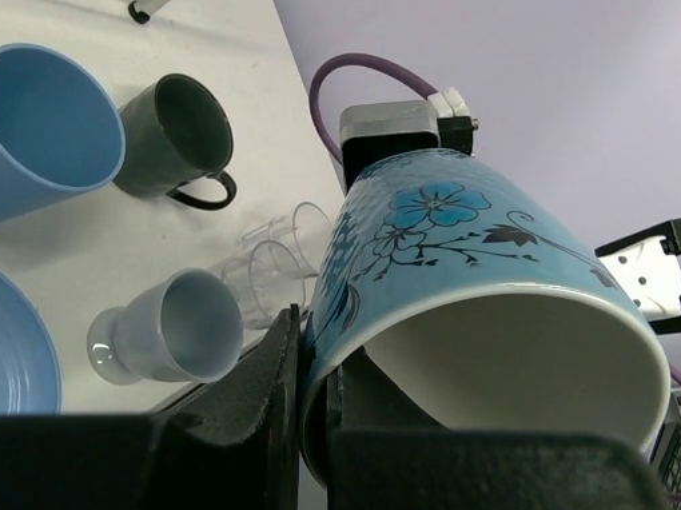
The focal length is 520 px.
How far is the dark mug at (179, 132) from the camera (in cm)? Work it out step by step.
Real size ≈ 11.6 cm
Endpoints: (173, 198), (185, 74)
Apparent size = sqrt((185 - 173)^2 + (198 - 74)^2) = 125 px
Depth = focal length * real size / apparent size = 520 * 11.6 / 125 = 48.3 cm
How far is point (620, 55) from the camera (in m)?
0.691
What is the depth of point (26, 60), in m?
0.295
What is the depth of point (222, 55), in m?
0.670
